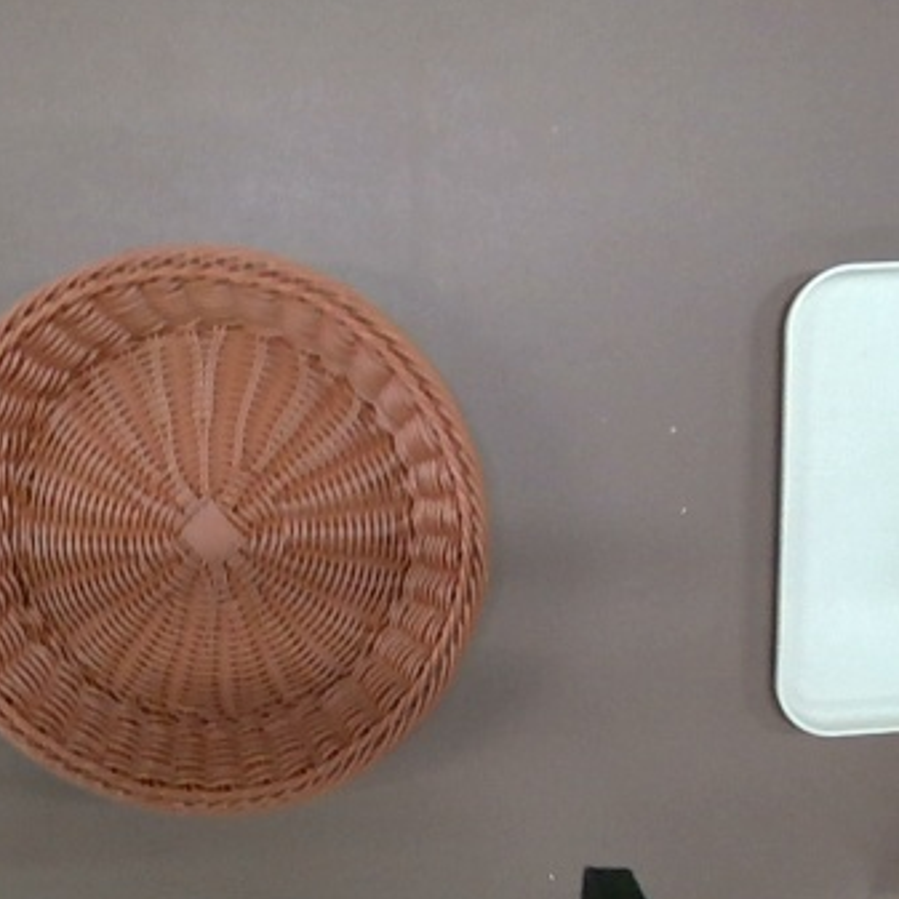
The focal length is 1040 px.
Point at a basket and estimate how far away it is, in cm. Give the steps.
Location: (198, 500)
Opposite edges: (198, 249), (198, 809)
Span in the image = 809 - 249 = 560 px
Real span ≈ 28.9 cm
Distance from the camera = focal length × real span / span in the image = 1040 × 28.9 / 560 = 53.7 cm
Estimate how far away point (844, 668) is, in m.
0.60
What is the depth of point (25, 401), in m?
0.54
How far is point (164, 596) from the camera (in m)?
0.58
